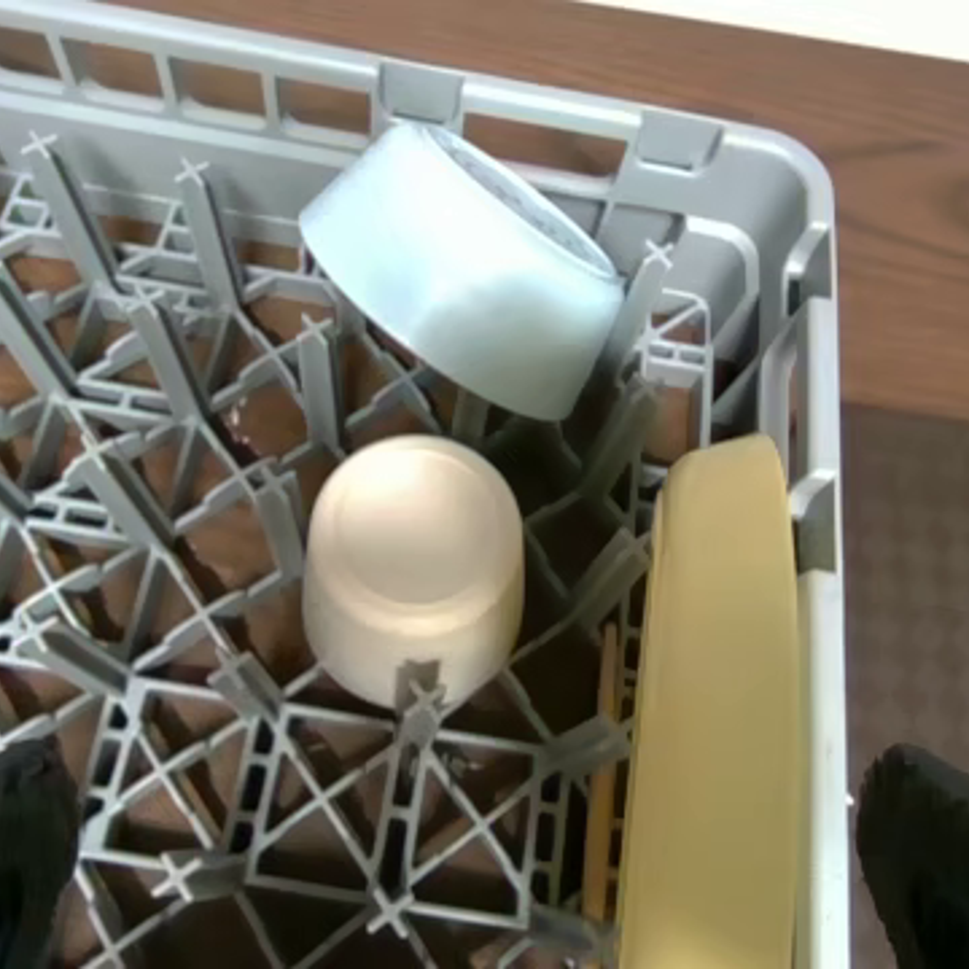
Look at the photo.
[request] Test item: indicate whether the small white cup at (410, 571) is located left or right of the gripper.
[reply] left
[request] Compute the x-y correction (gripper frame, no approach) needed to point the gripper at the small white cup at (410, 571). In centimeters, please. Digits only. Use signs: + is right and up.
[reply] (-1.2, -4.8)
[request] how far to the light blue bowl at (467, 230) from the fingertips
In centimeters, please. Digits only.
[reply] 19.2
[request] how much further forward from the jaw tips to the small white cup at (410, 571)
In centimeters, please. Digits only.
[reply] 12.4
